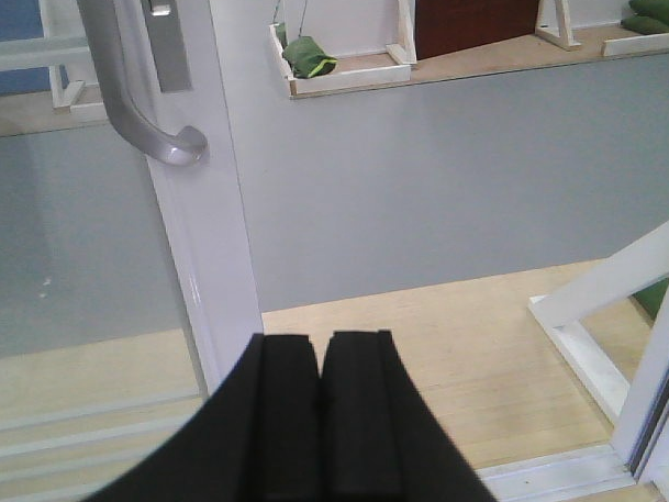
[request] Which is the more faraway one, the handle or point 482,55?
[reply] point 482,55
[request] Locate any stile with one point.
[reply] 205,233
